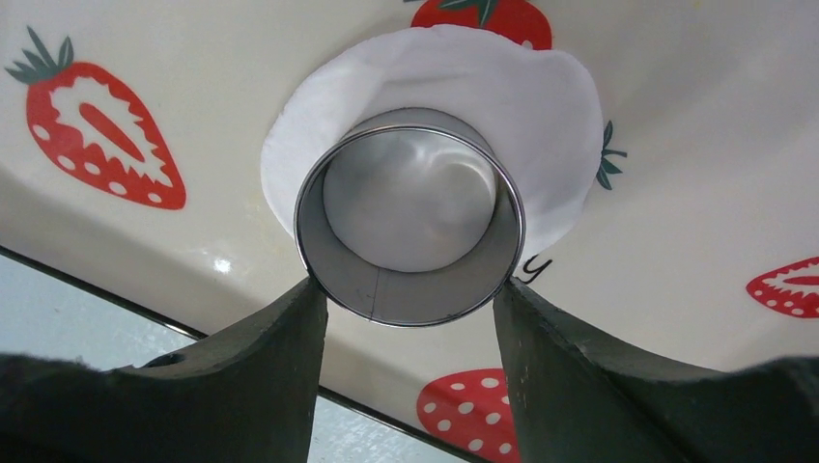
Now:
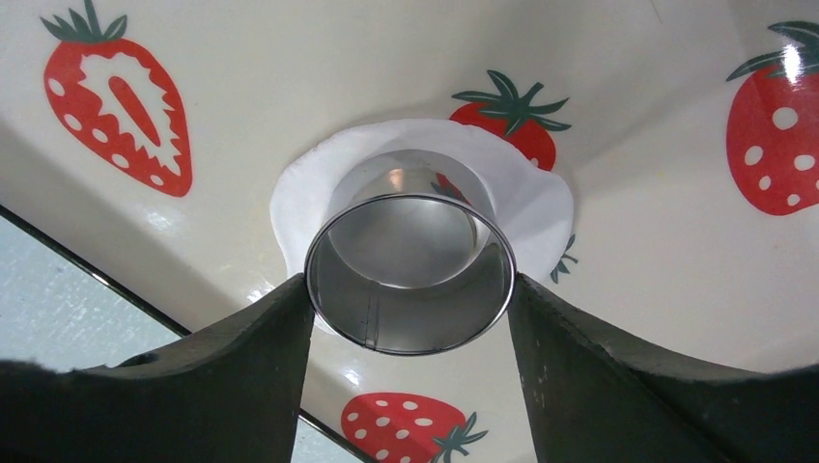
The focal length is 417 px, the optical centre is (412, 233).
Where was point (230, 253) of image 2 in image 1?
[244, 255]
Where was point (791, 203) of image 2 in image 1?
out of view
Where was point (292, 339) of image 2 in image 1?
on the gripper
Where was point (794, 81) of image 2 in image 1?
out of view
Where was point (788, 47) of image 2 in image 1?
out of view
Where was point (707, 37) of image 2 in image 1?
out of view
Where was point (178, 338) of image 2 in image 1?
hidden
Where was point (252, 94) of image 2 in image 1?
[208, 81]
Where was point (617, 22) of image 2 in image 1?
out of view
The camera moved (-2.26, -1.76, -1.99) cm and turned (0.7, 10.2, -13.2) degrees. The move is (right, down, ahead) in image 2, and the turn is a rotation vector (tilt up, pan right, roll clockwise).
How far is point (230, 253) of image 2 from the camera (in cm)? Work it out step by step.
In image 1: (244, 255)
Lens distortion: small
Without the rotation = (244, 255) rotated by (-0.7, -10.2, 13.2) degrees = (149, 211)
Parallax in x = 149 − 230 = -81 px
Pixels from centre = 149 − 412 = -263 px
Depth = (focal length × move right − pixels from centre × move ahead) ÷ parallax = (417 × (-2.26) − (-263) × (-1.99)) ÷ (-81) = (-942.42 − 523.37) ÷ (-81) = -1465.79 ÷ (-81) = 18.1 cm
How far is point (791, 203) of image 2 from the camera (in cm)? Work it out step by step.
In image 1: out of view, so can't triangulate
Estimated depth ≈ 17.1 cm
